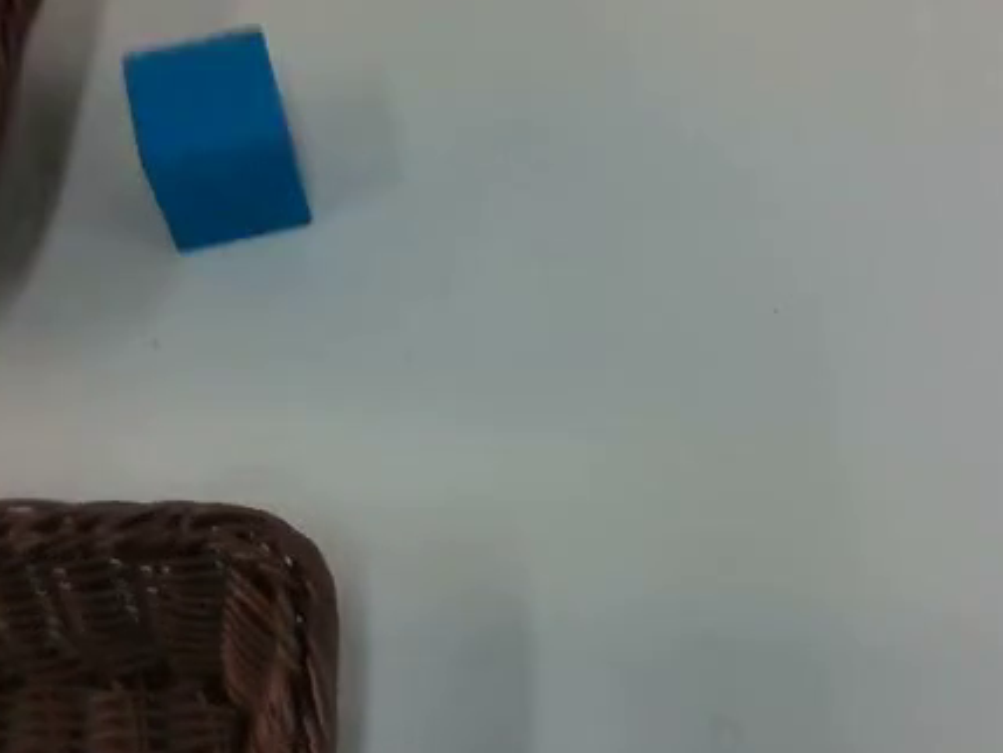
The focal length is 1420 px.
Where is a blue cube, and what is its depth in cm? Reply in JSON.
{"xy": [216, 150], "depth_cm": 47.1}
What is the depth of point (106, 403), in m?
0.484
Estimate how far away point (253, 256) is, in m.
0.510
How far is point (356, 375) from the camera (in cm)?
48.5
